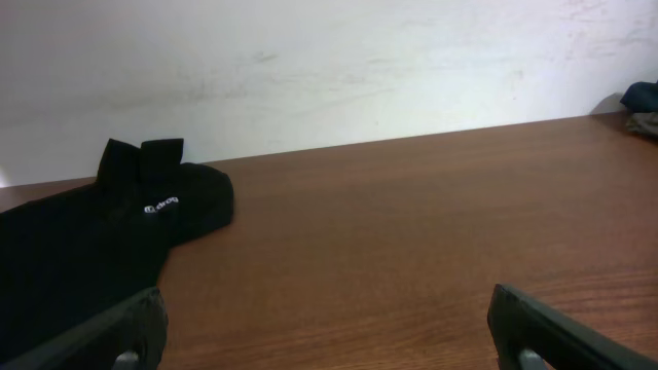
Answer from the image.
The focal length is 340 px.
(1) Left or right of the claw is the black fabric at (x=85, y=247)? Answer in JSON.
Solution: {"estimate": "left"}
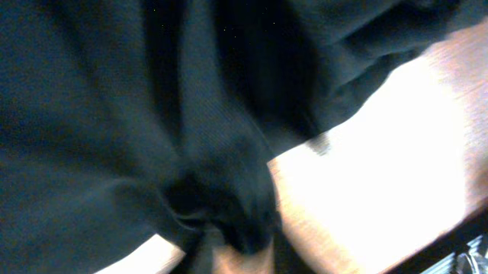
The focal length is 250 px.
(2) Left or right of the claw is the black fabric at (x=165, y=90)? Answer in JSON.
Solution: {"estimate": "left"}
